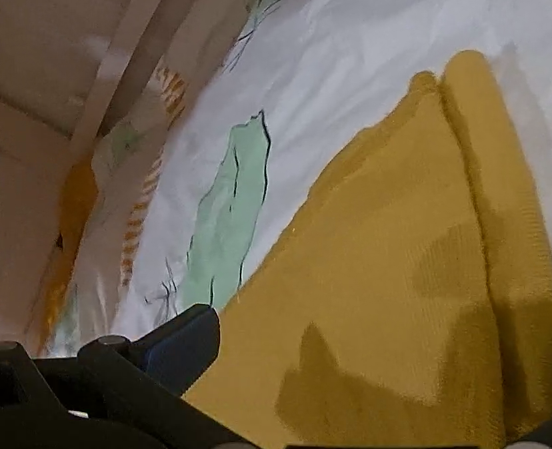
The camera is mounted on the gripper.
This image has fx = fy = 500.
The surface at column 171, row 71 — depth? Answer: Maybe 1.120 metres.
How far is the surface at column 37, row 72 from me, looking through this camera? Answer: Somewhere near 1.291 metres.
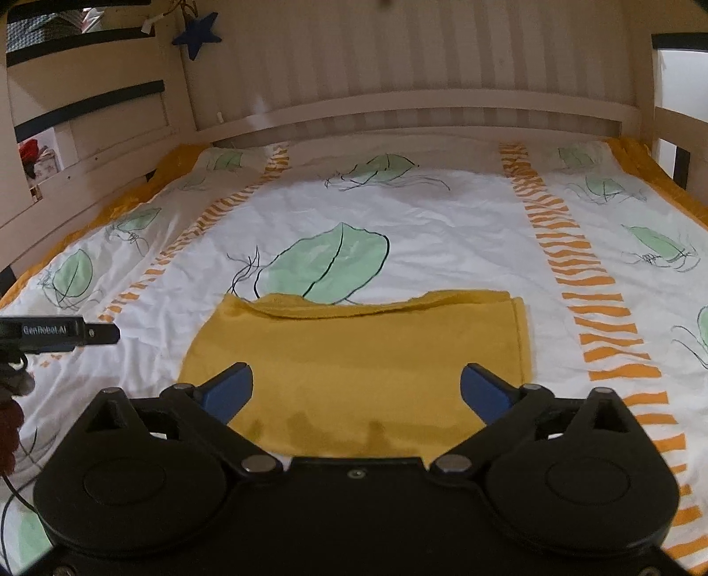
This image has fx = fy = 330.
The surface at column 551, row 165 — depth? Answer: Maybe 0.795 metres.
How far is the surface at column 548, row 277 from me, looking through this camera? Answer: Somewhere near 0.410 metres.
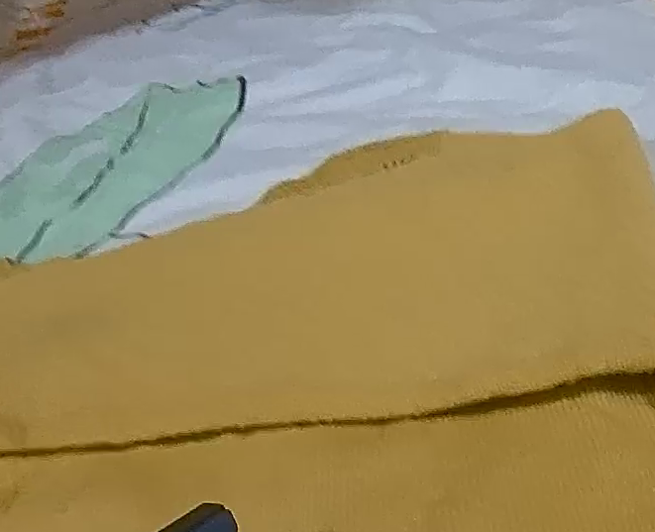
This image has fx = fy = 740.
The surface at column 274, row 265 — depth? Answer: Maybe 0.243 metres.
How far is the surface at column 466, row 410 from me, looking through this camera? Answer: Somewhere near 0.168 metres.
